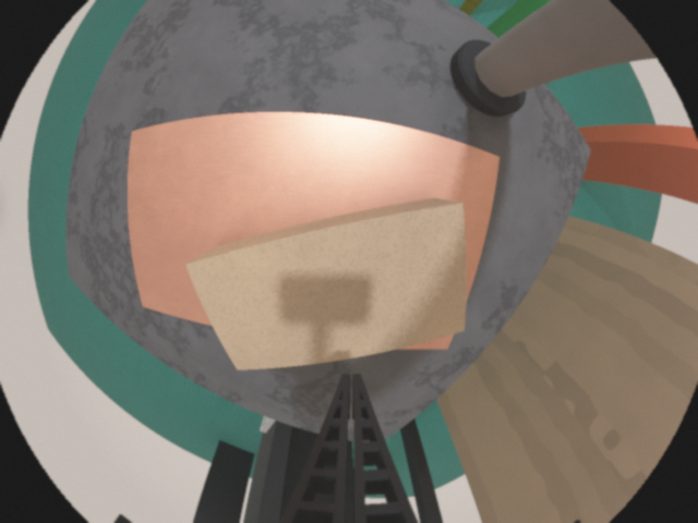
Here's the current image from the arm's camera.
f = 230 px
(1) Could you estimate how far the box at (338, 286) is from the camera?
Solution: 16.8 cm.
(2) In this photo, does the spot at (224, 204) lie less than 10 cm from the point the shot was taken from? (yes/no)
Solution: No.
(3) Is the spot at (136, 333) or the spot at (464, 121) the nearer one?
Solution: The spot at (464, 121).
